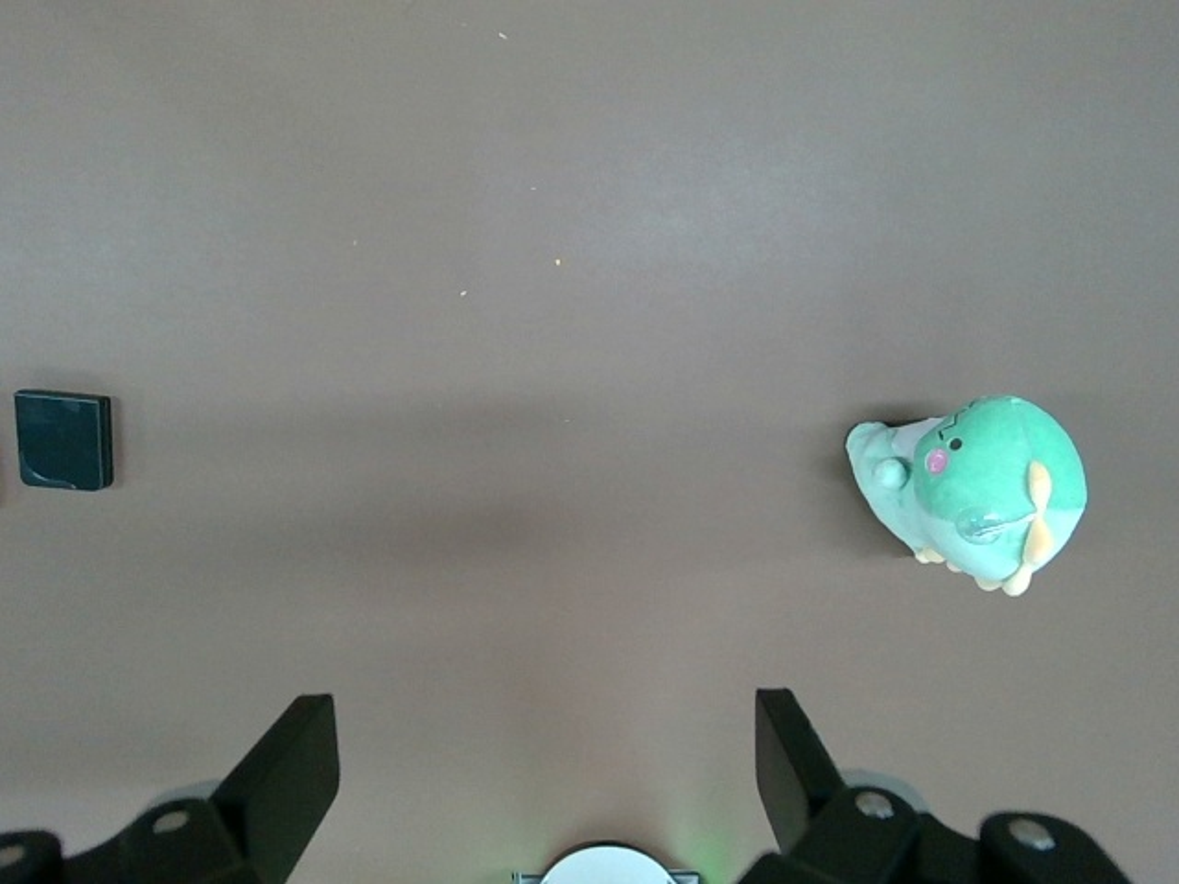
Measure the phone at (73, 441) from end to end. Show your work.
Actual size: about 7.9 cm
Endpoints: (17, 441), (113, 441)
Size in pixels = 113 - 17 = 96 px
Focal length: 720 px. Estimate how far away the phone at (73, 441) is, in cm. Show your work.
Distance from the camera = focal length * actual size / size in pixels = 720 * 7.9 / 96 = 59.2 cm
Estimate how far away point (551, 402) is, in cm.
61.7
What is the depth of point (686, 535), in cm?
64.1
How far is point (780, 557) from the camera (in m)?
0.644
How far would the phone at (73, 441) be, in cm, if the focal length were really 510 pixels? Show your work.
Distance from the camera = focal length * actual size / size in pixels = 510 * 7.9 / 96 = 42.0 cm
